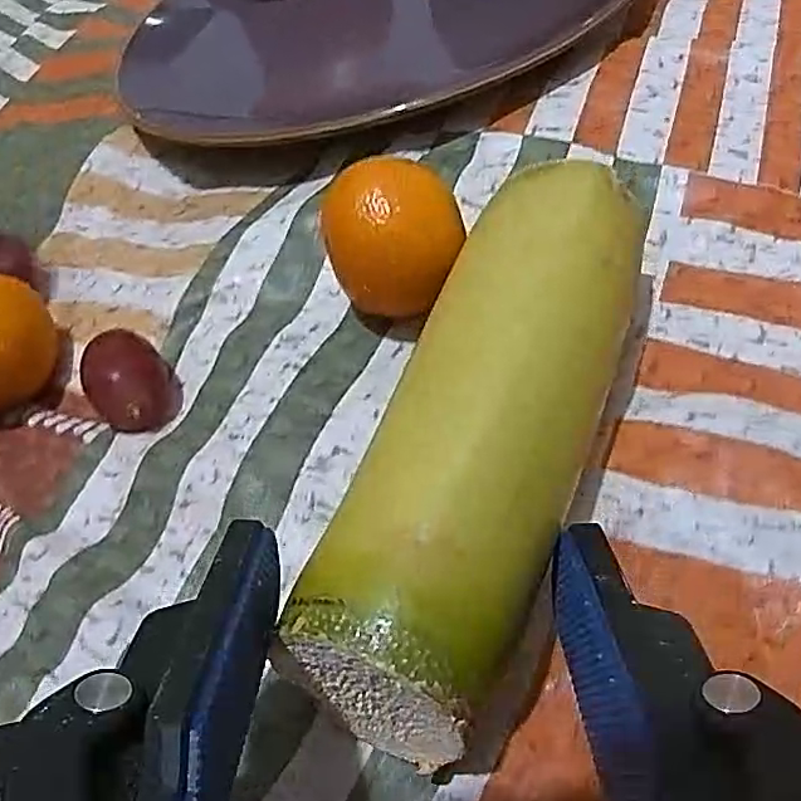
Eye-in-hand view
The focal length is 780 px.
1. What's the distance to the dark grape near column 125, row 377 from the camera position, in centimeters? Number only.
16
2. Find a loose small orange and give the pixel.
column 390, row 252
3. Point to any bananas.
not visible
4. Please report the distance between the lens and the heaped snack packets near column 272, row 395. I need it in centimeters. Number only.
not in the image
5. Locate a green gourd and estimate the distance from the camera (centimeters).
column 475, row 441, 11 centimetres
